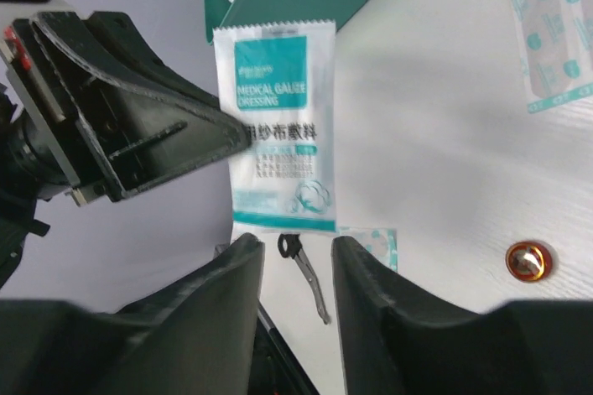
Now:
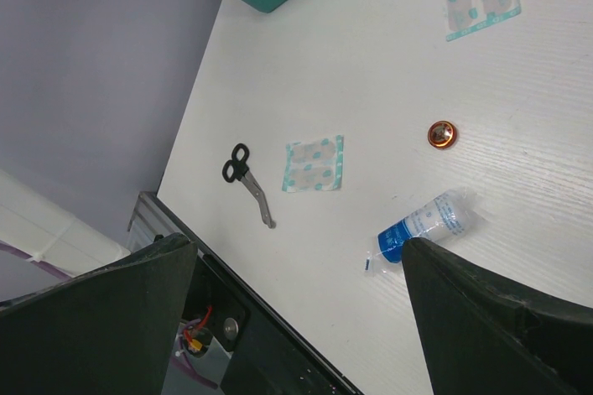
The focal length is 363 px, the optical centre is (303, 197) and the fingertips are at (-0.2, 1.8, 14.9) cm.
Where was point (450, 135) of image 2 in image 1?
[541, 268]
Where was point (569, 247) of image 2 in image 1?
out of view
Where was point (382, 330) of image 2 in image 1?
out of view
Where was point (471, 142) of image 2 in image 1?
[576, 281]
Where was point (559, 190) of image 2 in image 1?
out of view
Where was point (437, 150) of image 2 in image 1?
[521, 282]
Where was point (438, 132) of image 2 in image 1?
[521, 259]
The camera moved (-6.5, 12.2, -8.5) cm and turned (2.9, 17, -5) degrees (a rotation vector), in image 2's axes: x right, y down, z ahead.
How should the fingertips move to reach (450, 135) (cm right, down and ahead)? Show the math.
Same point in image 1: (541, 268)
Lens distortion: small
With the camera's turn undone = (541, 268) rotated by (-2.9, -17, 5) degrees = (404, 291)
Shift in y = 291 - 135 = 156 px
Pixels from centre = 291 - 197 = 94 px
Depth = (focal length * move down - pixels from centre * move ahead) / shift = (363 * 12.2 - 94 * (-8.5)) / 156 = (4428.6 - (-799)) / 156 = 5227.6 / 156 = 33.5 cm
Right of the camera ~ 13.7 cm
Down from the camera ~ -5.8 cm
Offset = (right, down, depth) - fingertips = (13.7, -5.8, 33.5) - (-0.2, 1.8, 14.9) = (13.9, -7.6, 18.6) cm
Between the fingers? no
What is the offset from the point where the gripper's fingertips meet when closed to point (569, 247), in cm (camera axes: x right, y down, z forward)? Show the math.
Same point in image 1: out of view, so can't triangulate
Depth by eye ~ 27.1 cm
Right of the camera ~ 20.2 cm
Down from the camera ~ 3.8 cm
Offset = (right, down, depth) - fingertips = (20.2, 3.8, 27.1) - (-0.2, 1.8, 14.9) = (20.4, 2.0, 12.2) cm
Between the fingers? no
